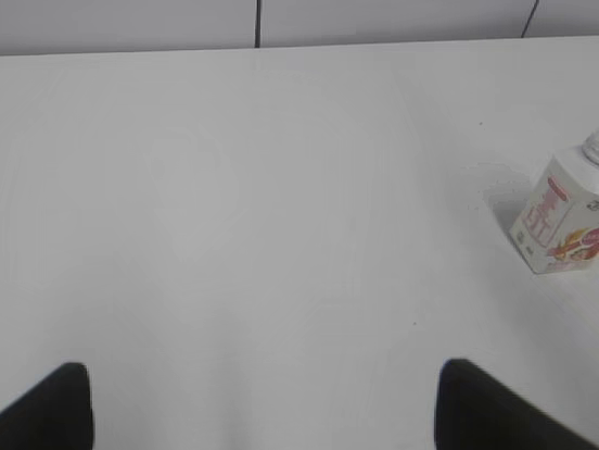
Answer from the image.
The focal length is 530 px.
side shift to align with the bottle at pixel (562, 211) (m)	right by 0.237
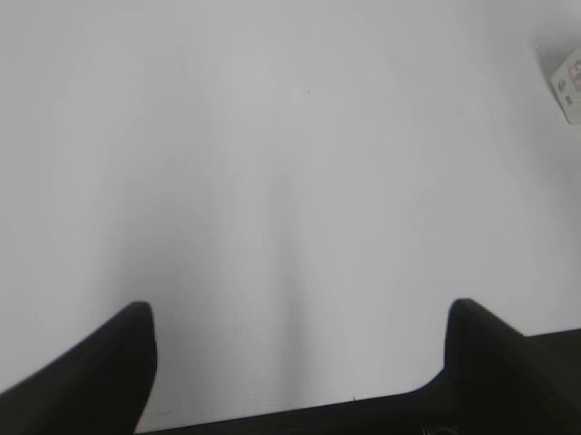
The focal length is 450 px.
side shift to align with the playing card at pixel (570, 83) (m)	right by 0.232
